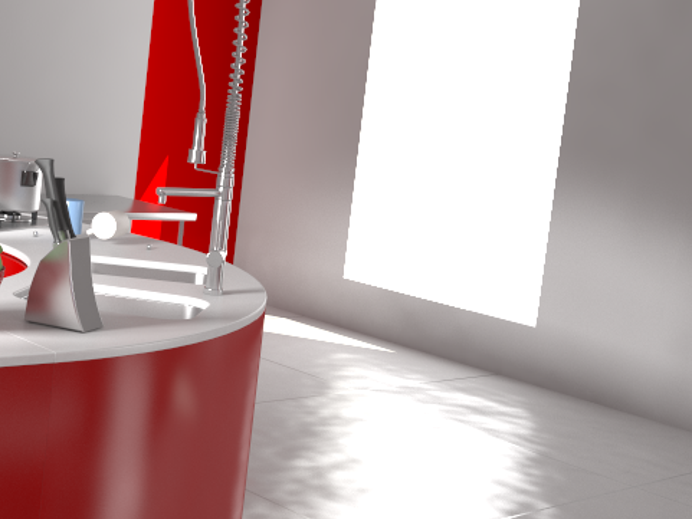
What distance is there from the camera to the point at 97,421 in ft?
7.88

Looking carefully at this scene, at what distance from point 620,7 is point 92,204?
2850 millimetres

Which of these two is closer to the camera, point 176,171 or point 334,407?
point 334,407

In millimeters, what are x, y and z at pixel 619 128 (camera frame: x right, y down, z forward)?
(1349, -651, 6413)

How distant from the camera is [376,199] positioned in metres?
7.81

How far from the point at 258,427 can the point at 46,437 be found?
298 centimetres

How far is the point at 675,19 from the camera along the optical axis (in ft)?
20.3

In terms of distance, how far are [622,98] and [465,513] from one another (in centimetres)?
270

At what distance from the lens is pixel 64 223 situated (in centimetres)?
252

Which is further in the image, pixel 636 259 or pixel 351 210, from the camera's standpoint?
pixel 351 210

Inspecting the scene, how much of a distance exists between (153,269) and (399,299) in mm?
3978

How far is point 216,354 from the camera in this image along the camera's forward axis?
2722 millimetres

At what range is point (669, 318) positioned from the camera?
20.5 ft

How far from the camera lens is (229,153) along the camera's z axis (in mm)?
3072

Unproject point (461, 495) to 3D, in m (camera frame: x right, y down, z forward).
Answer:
(0.42, 0.86, 4.72)

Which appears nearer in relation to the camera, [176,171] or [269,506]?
[269,506]

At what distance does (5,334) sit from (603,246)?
4532 millimetres

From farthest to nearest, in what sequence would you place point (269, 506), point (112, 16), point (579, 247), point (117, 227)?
1. point (112, 16)
2. point (579, 247)
3. point (269, 506)
4. point (117, 227)

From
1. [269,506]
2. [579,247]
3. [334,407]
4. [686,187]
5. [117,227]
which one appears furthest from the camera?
[579,247]

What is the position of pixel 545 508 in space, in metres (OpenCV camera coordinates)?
(0.72, 0.90, 4.71)

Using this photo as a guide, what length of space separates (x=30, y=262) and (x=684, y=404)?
3862 mm

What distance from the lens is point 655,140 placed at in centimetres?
628

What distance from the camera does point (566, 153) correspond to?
21.7 feet
